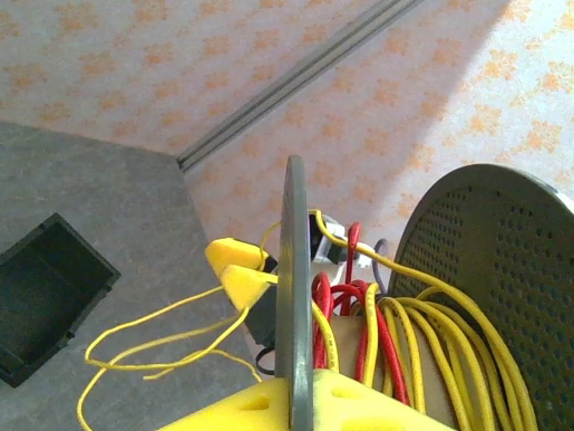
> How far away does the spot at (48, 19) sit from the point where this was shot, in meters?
Estimated at 0.573 m.
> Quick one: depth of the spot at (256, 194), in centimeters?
It's about 97.3 cm away.
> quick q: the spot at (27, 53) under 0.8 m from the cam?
Yep.
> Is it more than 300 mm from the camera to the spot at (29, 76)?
Yep.
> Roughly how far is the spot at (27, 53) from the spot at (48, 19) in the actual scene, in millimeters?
It comes to 64 mm.
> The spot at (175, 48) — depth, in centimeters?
The spot at (175, 48) sits about 71.4 cm away.
